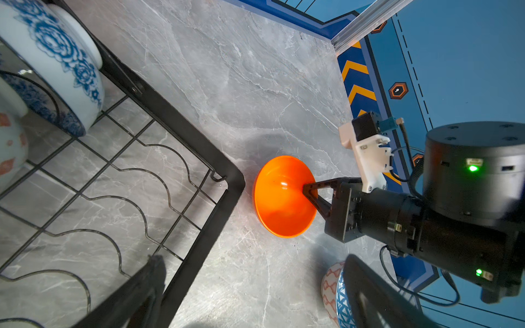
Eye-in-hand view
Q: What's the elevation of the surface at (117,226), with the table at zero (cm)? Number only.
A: 0.0
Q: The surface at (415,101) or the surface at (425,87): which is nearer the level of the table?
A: surface at (415,101)
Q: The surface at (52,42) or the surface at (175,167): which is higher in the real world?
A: surface at (52,42)
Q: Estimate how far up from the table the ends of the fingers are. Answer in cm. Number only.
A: 17.7
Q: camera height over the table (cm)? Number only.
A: 26.4
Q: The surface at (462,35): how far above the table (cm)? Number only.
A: 24.0
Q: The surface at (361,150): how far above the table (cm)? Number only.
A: 15.5
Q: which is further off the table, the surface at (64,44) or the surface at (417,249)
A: surface at (417,249)
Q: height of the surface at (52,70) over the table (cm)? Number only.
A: 10.8
